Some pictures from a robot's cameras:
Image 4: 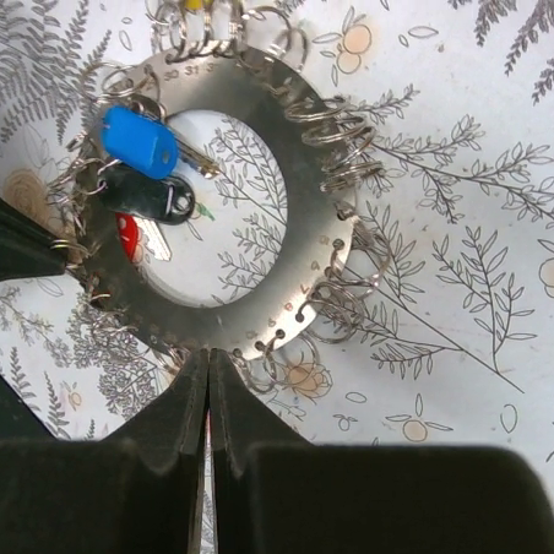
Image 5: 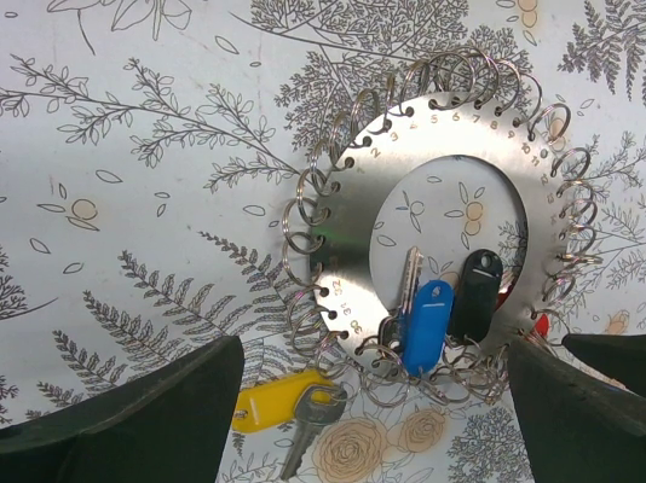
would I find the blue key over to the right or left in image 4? Left
